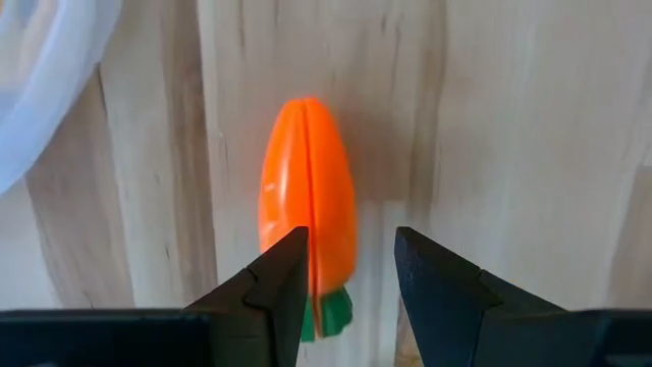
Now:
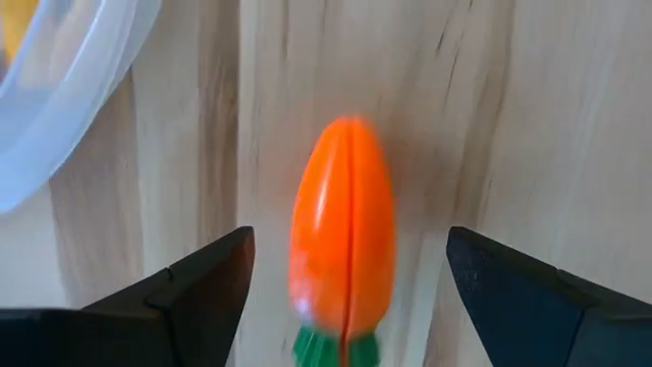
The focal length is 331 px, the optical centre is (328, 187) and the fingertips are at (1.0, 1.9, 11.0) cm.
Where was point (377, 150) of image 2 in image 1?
[332, 124]
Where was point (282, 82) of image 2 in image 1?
[242, 67]
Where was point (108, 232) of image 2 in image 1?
[91, 228]
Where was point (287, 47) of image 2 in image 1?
[245, 33]
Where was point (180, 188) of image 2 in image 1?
[156, 176]
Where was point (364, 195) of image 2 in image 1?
[321, 169]
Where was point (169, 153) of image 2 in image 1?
[142, 143]
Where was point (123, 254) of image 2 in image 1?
[107, 246]
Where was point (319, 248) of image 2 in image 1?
[285, 220]
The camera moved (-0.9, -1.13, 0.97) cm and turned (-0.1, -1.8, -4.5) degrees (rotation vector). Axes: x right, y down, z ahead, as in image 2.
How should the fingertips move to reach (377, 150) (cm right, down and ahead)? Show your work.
Same point in image 1: (332, 124)
Lens distortion: small
Corrected for the turn = (332, 124) rotated by (0.1, 1.8, 4.5) degrees = (347, 124)
Shift in x = 347 - 377 = -30 px
Pixels from centre = 347 - 328 = 19 px
Depth = (focal length · move right - pixels from centre · move ahead) / shift = (331 · (-0.9) - 19 · 0.97) / (-30) = (-297.9 - 18.43) / (-30) = -316.33 / (-30) = 10.5 cm
Right of the camera = (x - centre x) · depth / focal length = (377 - 328) · 10.5 / 331 = 1.6 cm
Down from the camera = (y - centre y) · depth / focal length = (150 - 187) · 10.5 / 331 = -1.2 cm
From the fingertips = (right, down, depth) - fingertips = (1.6, -1.2, 10.5) - (1.0, 1.9, 11.0) = (0.6, -3.1, -0.5) cm
Would closing now pinch that exact spot? no
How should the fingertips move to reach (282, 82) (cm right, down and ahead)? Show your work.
Same point in image 1: (242, 67)
Lens distortion: small
Corrected for the turn = (242, 67) rotated by (0.1, 1.8, 4.5) degrees = (263, 61)
Shift in y = 61 - 82 = -21 px
Pixels from centre = 61 - 187 = -126 px
Depth = (focal length · move down - pixels from centre · move ahead) / shift = (331 · (-1.13) - (-126) · 0.97) / (-21) = (-374.03 - (-122.22)) / (-21) = -251.81 / (-21) = 12.0 cm
Right of the camera = (x - centre x) · depth / focal length = (282 - 328) · 12.0 / 331 = -1.7 cm
Down from the camera = (y - centre y) · depth / focal length = (82 - 187) · 12.0 / 331 = -3.8 cm
From the fingertips = (right, down, depth) - fingertips = (-1.7, -3.8, 12.0) - (1.0, 1.9, 11.0) = (-2.7, -5.7, 1.0) cm
Would closing now pinch that exact spot? no
